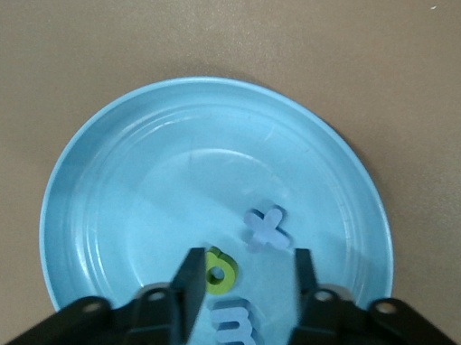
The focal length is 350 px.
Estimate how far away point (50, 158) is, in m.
0.226
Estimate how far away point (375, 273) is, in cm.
18.8
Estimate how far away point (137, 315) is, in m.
0.106
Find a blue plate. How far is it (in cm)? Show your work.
Pixel: (160, 178)
Endpoints: (42, 218), (386, 218)
Size in pixels = 386 - 42 = 344 px
Physical size ≈ 19.4 cm
Depth = focal length · physical size / size in pixels = 350 · 19.4 / 344 = 19.7 cm
